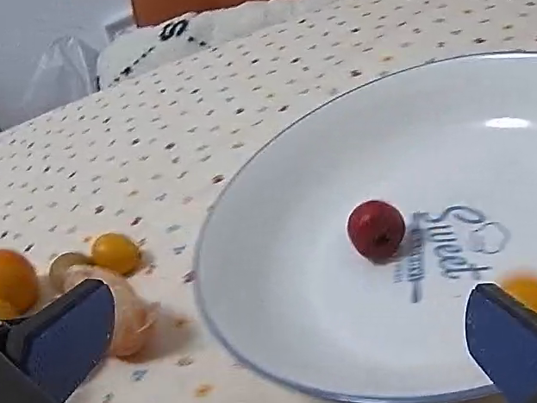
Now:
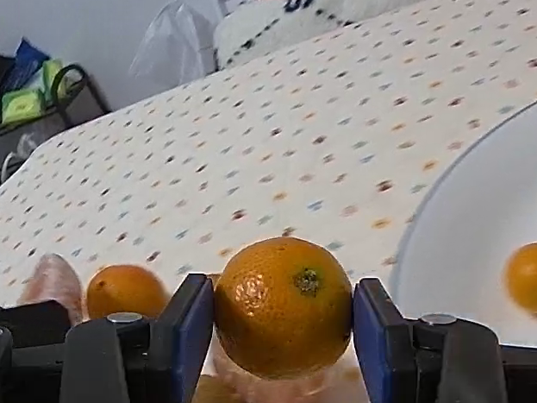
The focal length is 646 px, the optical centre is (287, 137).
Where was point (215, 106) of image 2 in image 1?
[87, 123]
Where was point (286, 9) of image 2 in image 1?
[161, 37]
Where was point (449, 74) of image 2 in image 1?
[283, 86]
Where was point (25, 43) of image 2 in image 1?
out of view
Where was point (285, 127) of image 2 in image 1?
[143, 137]
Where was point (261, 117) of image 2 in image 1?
[124, 130]
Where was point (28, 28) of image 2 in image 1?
out of view
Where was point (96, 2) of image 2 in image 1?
out of view
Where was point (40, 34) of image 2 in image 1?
out of view
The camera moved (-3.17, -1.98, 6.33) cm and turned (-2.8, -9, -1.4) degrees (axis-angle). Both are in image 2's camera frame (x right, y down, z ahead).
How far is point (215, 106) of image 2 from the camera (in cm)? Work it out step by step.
Match in image 1: (87, 123)
Lens distortion: too large to triangulate
Depth by eye ≈ 52.9 cm
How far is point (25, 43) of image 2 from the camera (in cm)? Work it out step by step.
Match in image 1: out of view, so can't triangulate
Depth by eye ≈ 193.4 cm
